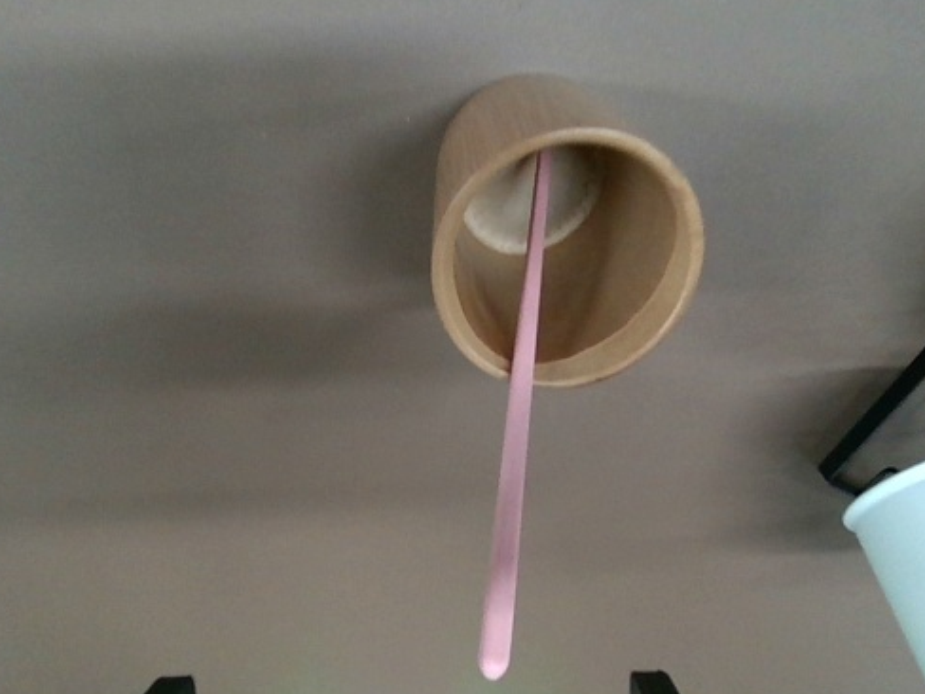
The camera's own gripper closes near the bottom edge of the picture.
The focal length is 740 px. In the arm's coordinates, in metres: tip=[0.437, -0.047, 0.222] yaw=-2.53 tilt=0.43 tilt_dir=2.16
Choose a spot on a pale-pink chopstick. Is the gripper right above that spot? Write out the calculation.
Pale-pink chopstick: pixel (508, 514)
Where the gripper would land: (440, 298)
Gap right in the image ~ 0.024 m
Gap up in the image ~ -0.001 m
Image right, in the arm's axes = (cos(yaw), sin(yaw)) = (cos(-2.53), sin(-2.53)) = (-0.819, -0.574)
Image up, in the arm's axes = (-sin(yaw), cos(yaw)) = (0.574, -0.819)
Move = gap right * image right + gap up * image up = 0.024 * (-0.819, -0.574) + (-0.001) * (0.574, -0.819) = (-0.020, -0.013) m
Goal = tip + move = (0.437, -0.047) + (-0.020, -0.013) = (0.417, -0.060) m
Distance to move = sqrt((-0.020)**2 + (-0.013)**2) = 0.024 m
Lined up (within 0.02 m)? 0.024 >= 0.02, so no
